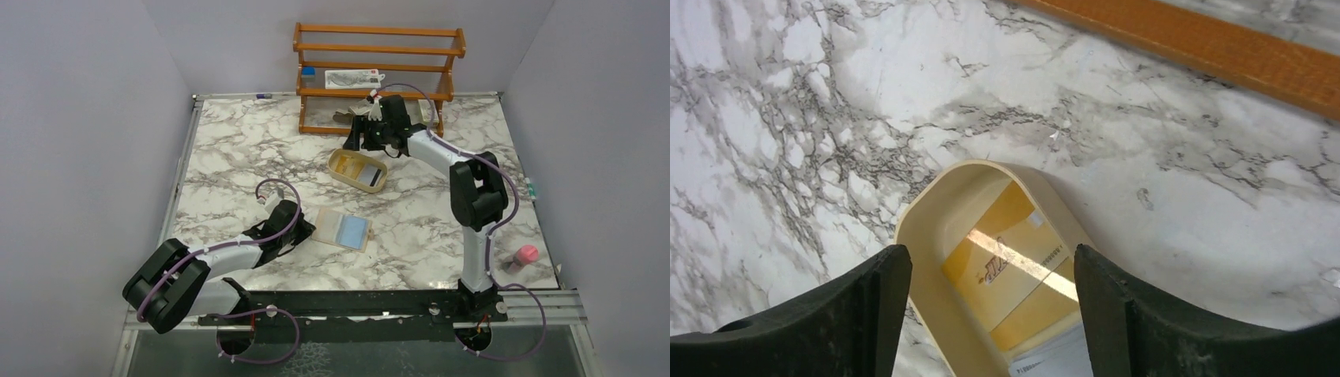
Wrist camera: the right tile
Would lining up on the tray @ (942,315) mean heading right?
no
